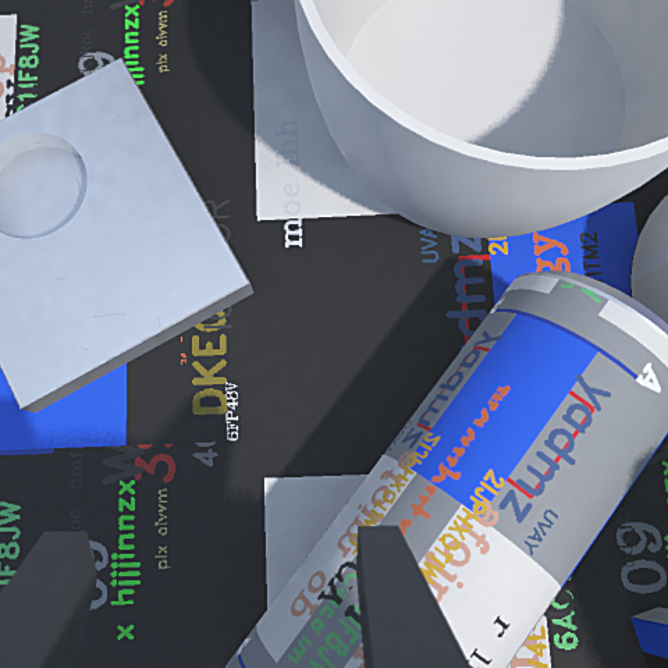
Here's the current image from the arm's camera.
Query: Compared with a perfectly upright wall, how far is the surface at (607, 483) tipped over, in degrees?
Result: Approximately 50°
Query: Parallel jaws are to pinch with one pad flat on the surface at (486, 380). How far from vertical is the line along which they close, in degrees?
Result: Approximately 44°
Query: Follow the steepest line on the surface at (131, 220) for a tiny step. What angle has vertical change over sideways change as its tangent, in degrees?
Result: Approximately 0°
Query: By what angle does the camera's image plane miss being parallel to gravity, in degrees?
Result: Approximately 78°
